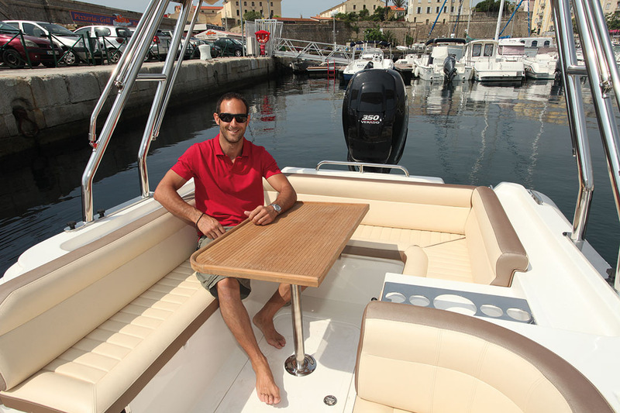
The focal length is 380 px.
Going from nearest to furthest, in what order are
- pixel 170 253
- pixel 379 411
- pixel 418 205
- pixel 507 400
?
pixel 507 400 → pixel 379 411 → pixel 170 253 → pixel 418 205

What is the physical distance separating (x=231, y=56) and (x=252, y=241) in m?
24.2

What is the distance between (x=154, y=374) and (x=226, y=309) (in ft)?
1.48

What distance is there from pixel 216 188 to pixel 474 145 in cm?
770

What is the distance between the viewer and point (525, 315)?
1345 mm

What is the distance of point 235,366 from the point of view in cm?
210

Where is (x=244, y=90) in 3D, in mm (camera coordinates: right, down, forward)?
(-3306, -5868, 19000)

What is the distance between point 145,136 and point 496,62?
22335 mm

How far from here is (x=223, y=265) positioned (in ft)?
4.70

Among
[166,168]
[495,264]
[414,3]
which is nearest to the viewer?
[495,264]

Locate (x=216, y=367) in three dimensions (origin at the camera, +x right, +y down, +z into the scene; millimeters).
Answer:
(-510, 881, 2057)

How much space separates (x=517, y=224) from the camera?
2.14 meters

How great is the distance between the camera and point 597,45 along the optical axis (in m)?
1.29

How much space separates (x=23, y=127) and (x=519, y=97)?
16093 mm

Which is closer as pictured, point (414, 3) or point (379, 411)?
point (379, 411)

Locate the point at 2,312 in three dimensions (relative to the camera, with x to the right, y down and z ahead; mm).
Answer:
(-1094, 378, 1340)

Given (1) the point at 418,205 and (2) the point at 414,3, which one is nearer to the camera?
(1) the point at 418,205

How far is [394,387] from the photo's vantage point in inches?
49.2

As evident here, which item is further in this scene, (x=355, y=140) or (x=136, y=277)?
(x=355, y=140)

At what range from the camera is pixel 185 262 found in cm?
241

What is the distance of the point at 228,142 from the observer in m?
2.12

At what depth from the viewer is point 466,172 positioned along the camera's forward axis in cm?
686

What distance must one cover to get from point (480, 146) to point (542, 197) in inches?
256
